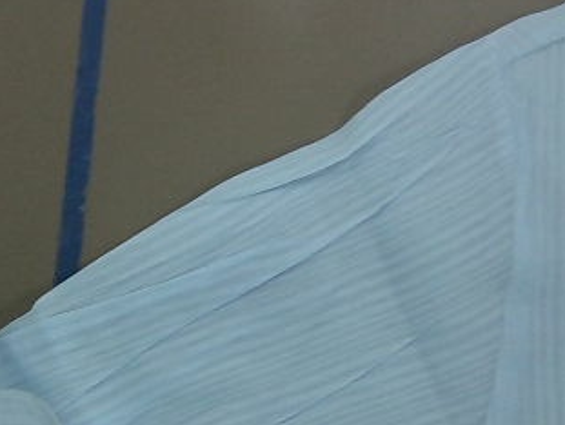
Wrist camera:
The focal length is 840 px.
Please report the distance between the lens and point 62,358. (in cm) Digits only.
33.9
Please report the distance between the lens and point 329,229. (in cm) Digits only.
37.4
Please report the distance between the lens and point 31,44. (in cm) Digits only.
37.5
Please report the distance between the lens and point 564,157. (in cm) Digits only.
40.7
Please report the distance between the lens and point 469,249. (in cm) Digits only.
38.7
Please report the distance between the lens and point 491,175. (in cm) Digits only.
39.8
